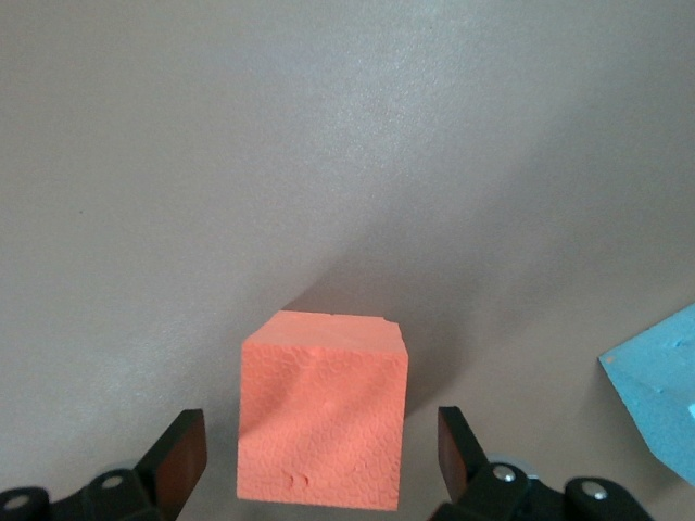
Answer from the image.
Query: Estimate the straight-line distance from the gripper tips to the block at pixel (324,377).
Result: Around 0.9 in to the block at pixel (324,377).
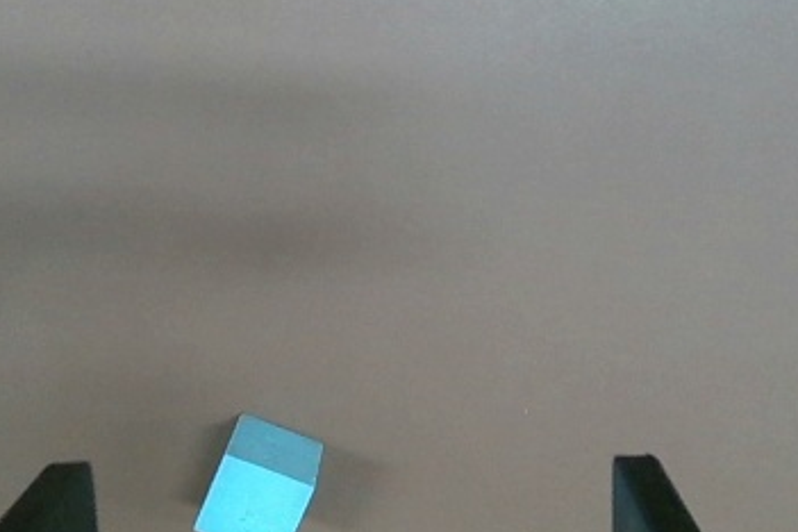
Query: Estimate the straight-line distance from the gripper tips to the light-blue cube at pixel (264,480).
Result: Around 16.9 in to the light-blue cube at pixel (264,480).
